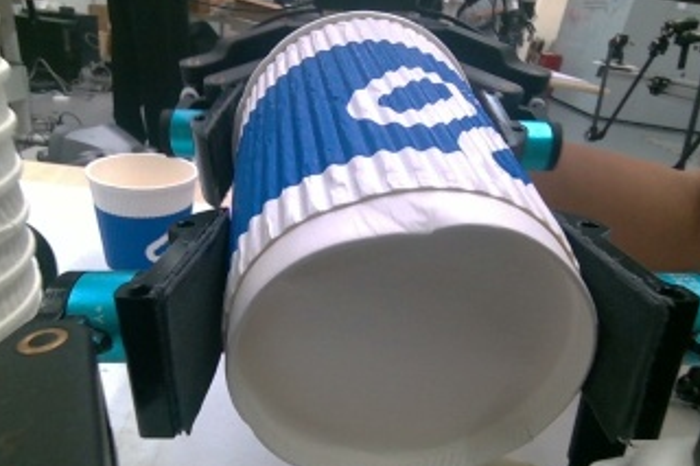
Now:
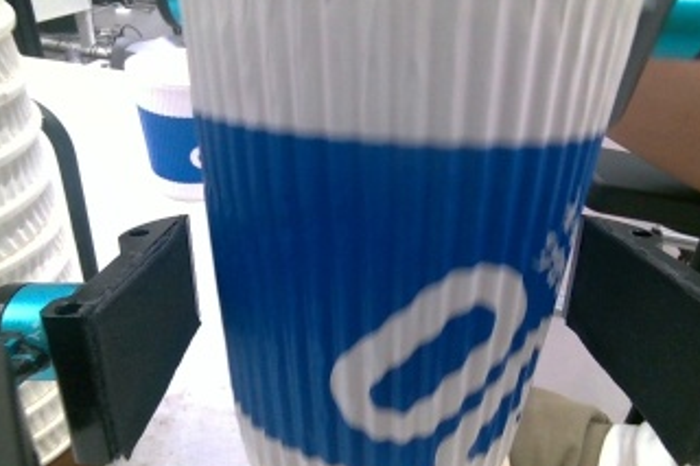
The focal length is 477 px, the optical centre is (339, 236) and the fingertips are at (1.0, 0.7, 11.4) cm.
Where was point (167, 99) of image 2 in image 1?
[126, 202]
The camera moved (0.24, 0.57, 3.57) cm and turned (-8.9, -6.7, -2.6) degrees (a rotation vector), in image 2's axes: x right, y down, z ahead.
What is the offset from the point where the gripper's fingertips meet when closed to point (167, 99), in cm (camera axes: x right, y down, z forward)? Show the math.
In image 1: (126, 202)
Lens distortion: small
Corrected for the turn = (126, 202) rotated by (8.9, 6.7, 2.6) degrees = (189, 121)
Shift in x = 189 - 167 = 22 px
Pixels from centre = 189 - 339 = -150 px
Depth = (focal length · move right - pixels from centre · move ahead) / shift = (477 · 0.24 - (-150) · 3.57) / 22 = (114.48 - (-535.5)) / 22 = 649.98 / 22 = 29.5 cm
Right of the camera = (x - centre x) · depth / focal length = (167 - 339) · 29.5 / 477 = -10.6 cm
Down from the camera = (y - centre y) · depth / focal length = (99 - 236) · 29.5 / 477 = -8.5 cm
Offset = (right, down, depth) - fingertips = (-10.6, -8.5, 29.5) - (1.0, 0.7, 11.4) = (-11.6, -9.2, 18.1) cm
Between the fingers? no
